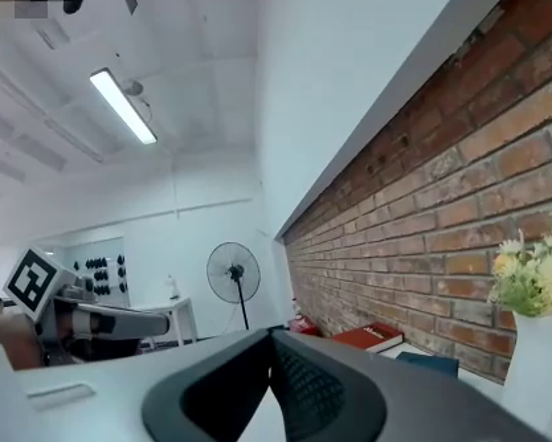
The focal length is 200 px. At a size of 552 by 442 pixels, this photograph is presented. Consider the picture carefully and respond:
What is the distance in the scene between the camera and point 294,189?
126.4 cm

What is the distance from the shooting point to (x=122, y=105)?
5.292 feet

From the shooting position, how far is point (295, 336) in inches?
3.80

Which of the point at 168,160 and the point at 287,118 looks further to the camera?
the point at 168,160

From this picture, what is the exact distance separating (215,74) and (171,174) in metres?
1.861

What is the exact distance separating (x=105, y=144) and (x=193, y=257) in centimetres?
258.0

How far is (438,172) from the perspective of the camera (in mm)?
404

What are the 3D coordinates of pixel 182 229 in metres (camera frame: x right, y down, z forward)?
(-1.501, 0.126, 2.990)

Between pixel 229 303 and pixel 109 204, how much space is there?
2.811 m

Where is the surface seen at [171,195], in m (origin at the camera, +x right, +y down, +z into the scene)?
(-1.739, -0.446, 3.080)

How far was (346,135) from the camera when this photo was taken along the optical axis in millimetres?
558

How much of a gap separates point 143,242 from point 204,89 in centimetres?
248.7

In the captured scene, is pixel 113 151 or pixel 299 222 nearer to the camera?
pixel 299 222

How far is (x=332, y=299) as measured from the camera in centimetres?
124.3

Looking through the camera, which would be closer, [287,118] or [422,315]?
[422,315]

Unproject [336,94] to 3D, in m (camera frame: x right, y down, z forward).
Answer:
(0.188, -0.393, 0.551)

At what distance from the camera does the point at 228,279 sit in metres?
2.557

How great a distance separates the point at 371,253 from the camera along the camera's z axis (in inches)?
29.66

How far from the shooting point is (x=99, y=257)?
9.248 ft

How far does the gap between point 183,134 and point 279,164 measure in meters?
2.134

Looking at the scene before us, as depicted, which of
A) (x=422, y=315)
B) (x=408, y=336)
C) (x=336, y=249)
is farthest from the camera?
(x=336, y=249)

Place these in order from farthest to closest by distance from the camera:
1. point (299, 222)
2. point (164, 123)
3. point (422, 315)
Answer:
point (164, 123) > point (299, 222) > point (422, 315)

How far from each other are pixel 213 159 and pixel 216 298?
2279mm
